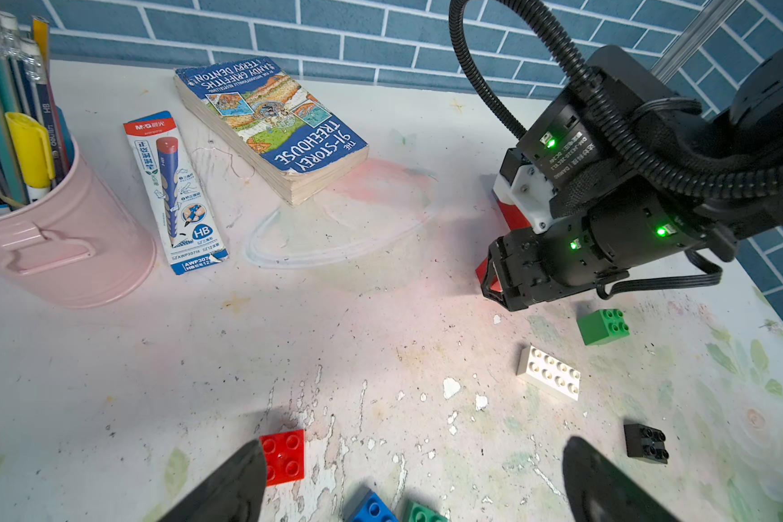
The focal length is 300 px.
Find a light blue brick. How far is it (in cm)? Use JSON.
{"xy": [326, 13], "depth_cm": 43.3}
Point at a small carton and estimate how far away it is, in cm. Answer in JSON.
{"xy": [194, 246], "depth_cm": 29.8}
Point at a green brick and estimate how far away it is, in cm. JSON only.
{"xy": [602, 325], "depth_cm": 35.8}
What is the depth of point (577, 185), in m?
0.170
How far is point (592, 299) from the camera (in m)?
0.420
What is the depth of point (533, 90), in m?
0.647
